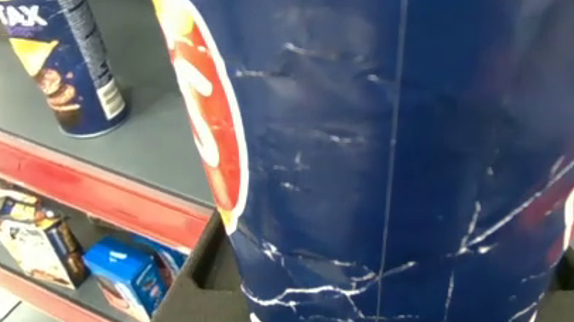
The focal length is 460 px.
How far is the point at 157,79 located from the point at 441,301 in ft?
1.657

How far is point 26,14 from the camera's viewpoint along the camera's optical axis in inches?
15.06

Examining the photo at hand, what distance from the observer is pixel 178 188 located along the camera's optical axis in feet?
1.327

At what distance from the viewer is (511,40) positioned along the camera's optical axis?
4.1cm

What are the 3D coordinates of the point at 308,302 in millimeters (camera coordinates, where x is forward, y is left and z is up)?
(67, -3, -21)

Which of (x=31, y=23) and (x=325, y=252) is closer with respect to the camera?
(x=325, y=252)

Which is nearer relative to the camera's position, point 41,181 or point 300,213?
point 300,213

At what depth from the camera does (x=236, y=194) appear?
0.206ft

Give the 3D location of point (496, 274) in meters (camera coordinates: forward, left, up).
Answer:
(0.061, -0.029, -0.016)

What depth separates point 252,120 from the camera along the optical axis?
0.176 ft

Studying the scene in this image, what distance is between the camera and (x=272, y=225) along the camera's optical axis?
0.062 metres

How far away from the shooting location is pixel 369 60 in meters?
0.044

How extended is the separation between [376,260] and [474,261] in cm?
1.3

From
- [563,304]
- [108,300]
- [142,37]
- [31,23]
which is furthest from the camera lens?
[108,300]

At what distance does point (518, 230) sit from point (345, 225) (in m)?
0.022

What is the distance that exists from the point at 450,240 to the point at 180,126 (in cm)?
43.0

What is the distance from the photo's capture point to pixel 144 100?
19.76 inches

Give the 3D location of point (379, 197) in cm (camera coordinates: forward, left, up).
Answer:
(5.3, -1.1, -0.4)

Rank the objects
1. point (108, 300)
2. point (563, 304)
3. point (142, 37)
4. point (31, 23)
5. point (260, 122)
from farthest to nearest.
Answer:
point (108, 300) → point (142, 37) → point (31, 23) → point (563, 304) → point (260, 122)

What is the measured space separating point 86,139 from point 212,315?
42.1 cm

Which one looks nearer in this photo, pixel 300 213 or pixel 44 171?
pixel 300 213

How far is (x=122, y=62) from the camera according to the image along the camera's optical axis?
560mm

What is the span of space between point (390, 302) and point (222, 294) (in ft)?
0.115
